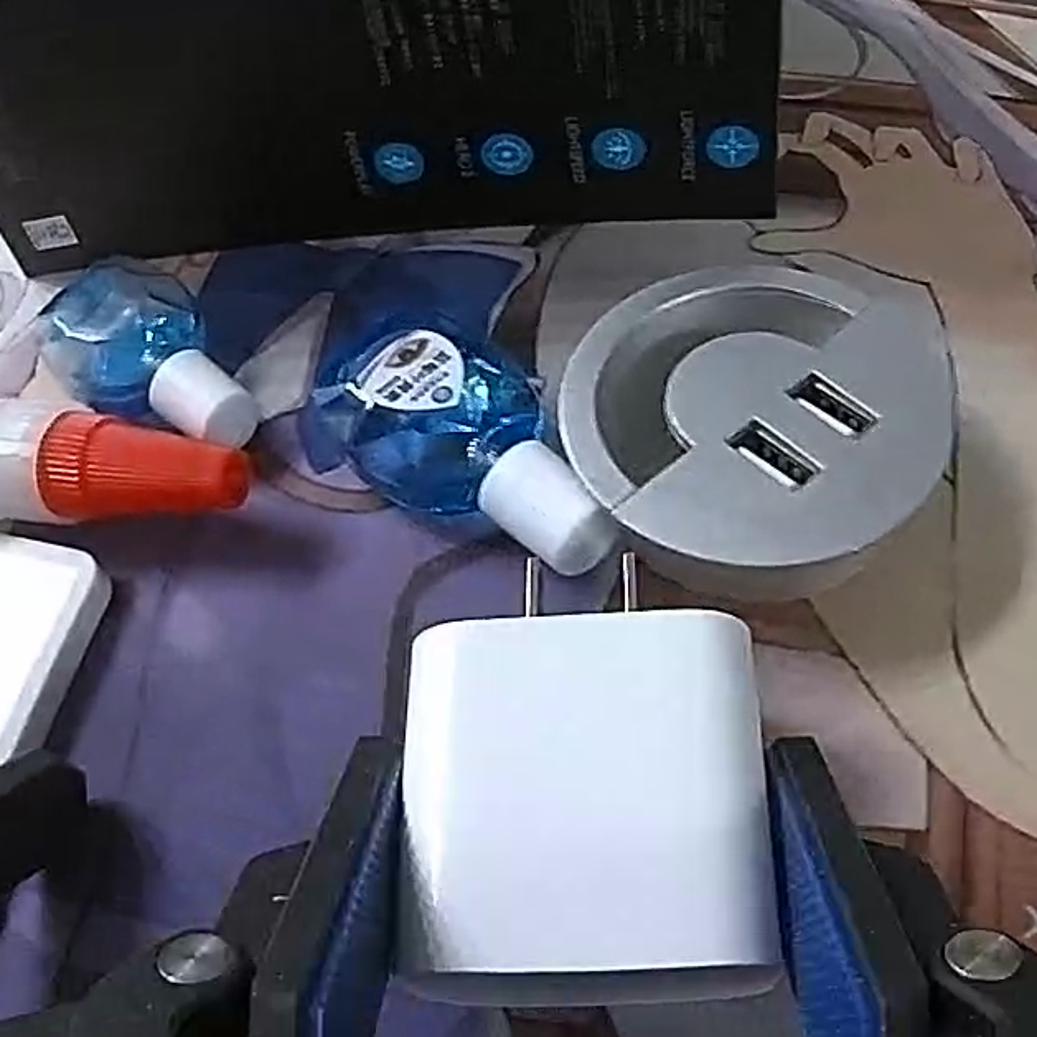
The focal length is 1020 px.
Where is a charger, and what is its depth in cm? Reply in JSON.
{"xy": [589, 797], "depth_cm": 10.5}
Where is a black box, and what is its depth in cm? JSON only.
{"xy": [375, 68], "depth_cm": 16.8}
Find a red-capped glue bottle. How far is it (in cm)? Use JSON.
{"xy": [61, 455], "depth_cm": 15.1}
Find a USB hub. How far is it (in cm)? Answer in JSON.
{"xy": [754, 431], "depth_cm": 14.3}
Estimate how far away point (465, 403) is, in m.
0.153
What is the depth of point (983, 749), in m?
0.129
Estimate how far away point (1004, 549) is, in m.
0.147
